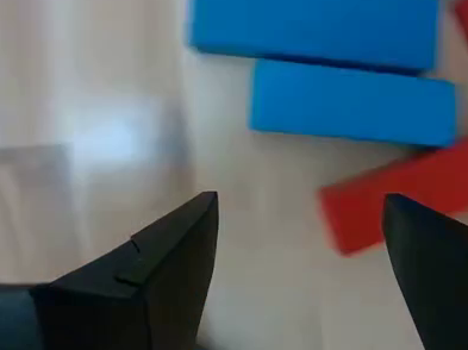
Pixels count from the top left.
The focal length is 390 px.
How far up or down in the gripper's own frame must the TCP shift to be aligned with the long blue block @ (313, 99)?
up by 2.3 cm

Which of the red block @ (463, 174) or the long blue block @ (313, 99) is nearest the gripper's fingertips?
long blue block

